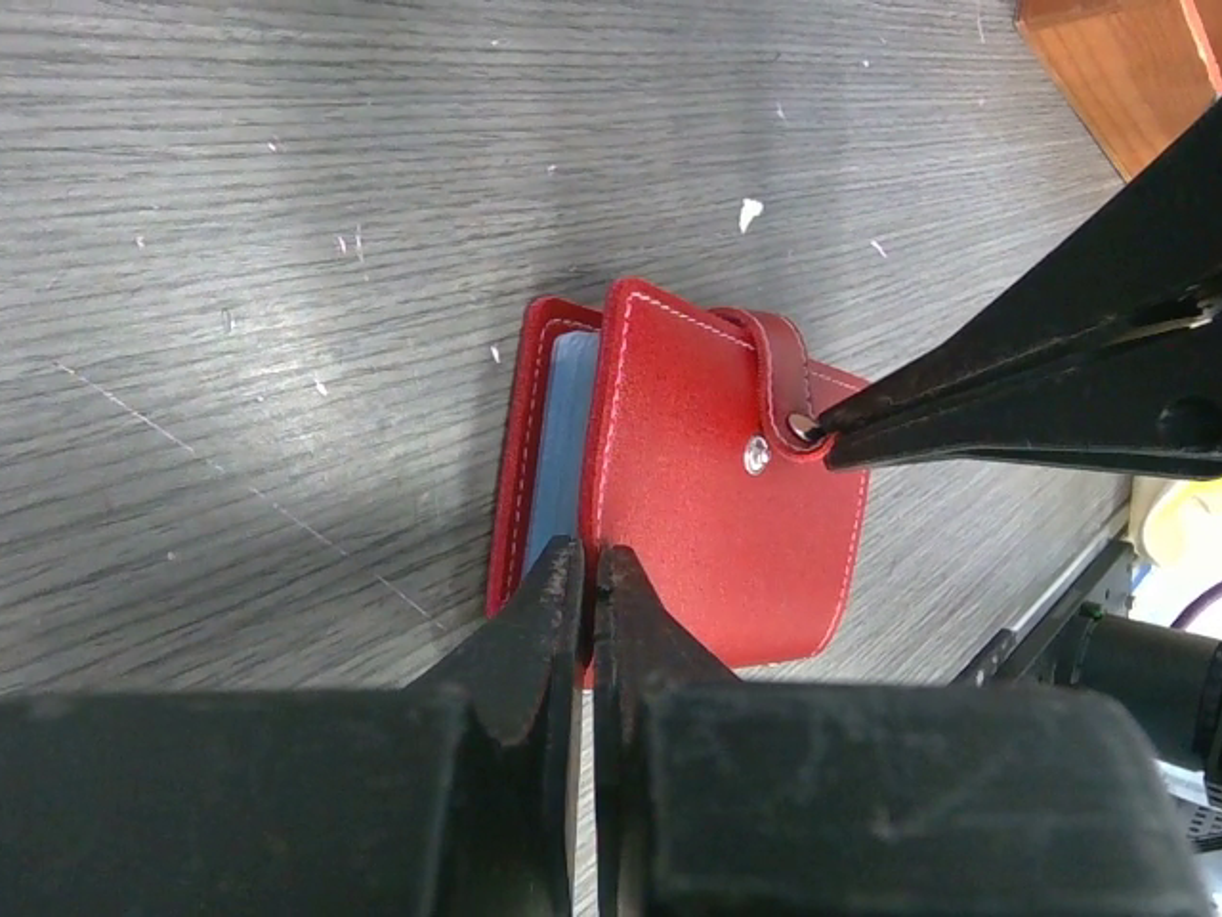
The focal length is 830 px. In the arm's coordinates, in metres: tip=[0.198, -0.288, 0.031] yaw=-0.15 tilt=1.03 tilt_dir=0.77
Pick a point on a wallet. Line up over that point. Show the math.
Wallet: pixel (724, 497)
Going straight down, the gripper lands at: (518, 547)
Error right in the image ~ 0.034 m
Error up in the image ~ 0.009 m
Image right, in the arm's axes = (cos(yaw), sin(yaw)) = (cos(-0.15), sin(-0.15)) = (0.989, -0.149)
Image up, in the arm's axes = (-sin(yaw), cos(yaw)) = (0.149, 0.989)
Move = error right * image right + error up * image up = 0.034 * (0.989, -0.149) + 0.009 * (0.149, 0.989) = (0.035, 0.004) m
Target = tip + move = (0.198, -0.288) + (0.035, 0.004) = (0.233, -0.284) m
Length of the move = sqrt(0.035**2 + 0.004**2) = 0.035 m
Lined up to begin with (within 0.02 m)? 0.035 >= 0.02, so no
